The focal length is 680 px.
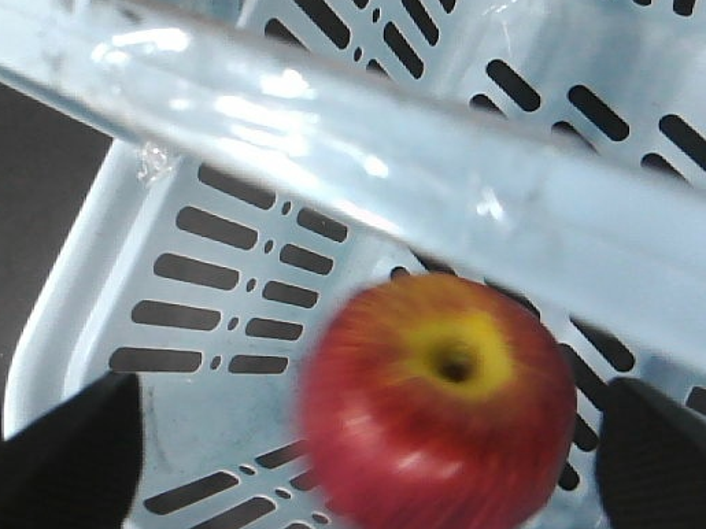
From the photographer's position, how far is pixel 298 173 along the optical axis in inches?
3.06

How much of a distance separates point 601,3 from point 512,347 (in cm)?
18.1

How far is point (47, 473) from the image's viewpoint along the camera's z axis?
89 millimetres

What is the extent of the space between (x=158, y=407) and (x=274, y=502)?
53mm

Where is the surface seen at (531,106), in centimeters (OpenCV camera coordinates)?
(8.0, -7.1, 30.1)

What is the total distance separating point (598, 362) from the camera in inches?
10.87

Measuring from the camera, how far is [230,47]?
0.270 ft

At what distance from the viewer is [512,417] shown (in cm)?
17.3

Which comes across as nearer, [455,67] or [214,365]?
[214,365]

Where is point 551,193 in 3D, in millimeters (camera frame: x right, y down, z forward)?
(20, -7, 67)

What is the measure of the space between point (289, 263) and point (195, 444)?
0.258ft

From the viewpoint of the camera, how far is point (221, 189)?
0.750 ft

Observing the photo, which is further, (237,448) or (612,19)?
(612,19)

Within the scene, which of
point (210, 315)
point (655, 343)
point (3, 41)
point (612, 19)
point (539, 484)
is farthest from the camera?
point (612, 19)

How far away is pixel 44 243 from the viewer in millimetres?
425

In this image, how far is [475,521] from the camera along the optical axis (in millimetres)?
173

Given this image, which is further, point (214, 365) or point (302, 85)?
point (214, 365)

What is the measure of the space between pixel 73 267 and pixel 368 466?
0.338 feet

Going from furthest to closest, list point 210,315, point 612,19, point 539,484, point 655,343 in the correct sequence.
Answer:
point 612,19
point 210,315
point 539,484
point 655,343

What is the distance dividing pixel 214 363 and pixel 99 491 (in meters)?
0.16

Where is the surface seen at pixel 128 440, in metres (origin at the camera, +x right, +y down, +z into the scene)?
(-0.037, 0.029, 0.114)

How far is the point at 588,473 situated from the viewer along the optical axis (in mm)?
274

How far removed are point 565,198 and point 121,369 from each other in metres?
0.18
